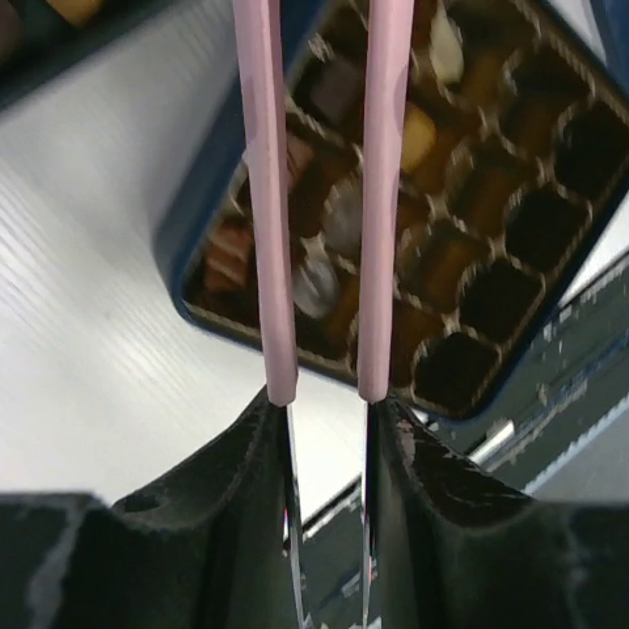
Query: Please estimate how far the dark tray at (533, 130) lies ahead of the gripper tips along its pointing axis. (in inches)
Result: It's 6.5 inches.
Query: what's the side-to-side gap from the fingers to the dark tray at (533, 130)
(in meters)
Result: 0.100 meters right, more or less.
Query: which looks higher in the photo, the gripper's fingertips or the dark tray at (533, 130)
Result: The dark tray at (533, 130) is higher in the photo.
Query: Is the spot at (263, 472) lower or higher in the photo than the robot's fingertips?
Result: In the photo, the spot at (263, 472) appears lower than the robot's fingertips.
